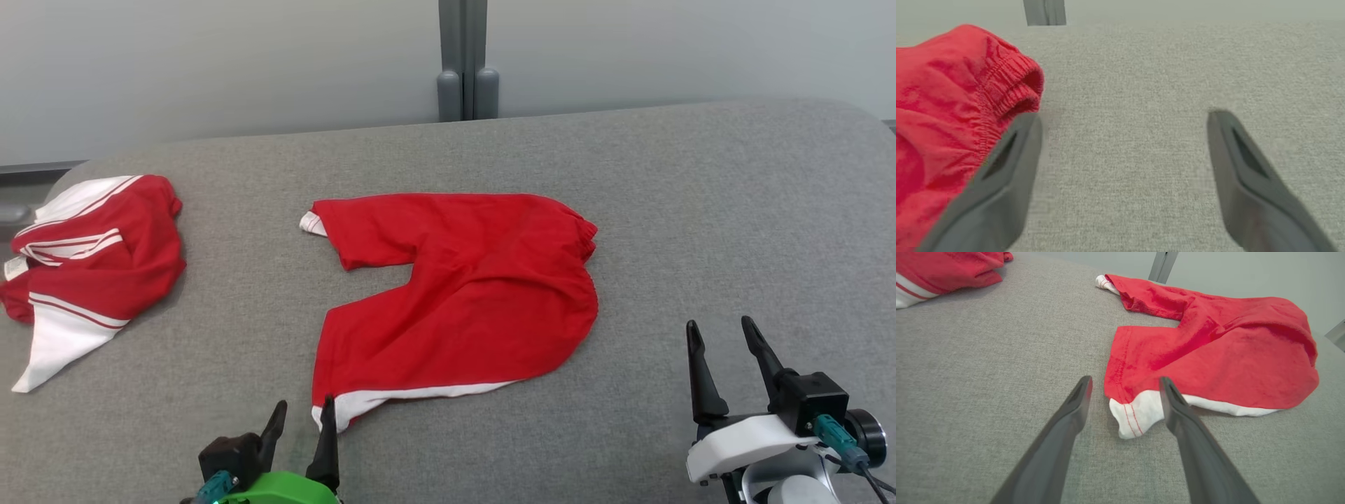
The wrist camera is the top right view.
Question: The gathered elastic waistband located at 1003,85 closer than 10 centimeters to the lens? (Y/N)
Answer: N.

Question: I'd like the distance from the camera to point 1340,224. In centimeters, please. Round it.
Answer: 23 centimeters.

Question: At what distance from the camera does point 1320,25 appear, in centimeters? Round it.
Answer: 44 centimeters.

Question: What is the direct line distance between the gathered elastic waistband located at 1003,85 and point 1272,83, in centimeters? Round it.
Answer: 21 centimeters.

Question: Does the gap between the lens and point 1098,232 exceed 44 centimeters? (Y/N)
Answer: N.

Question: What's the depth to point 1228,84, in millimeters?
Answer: 334 millimeters.

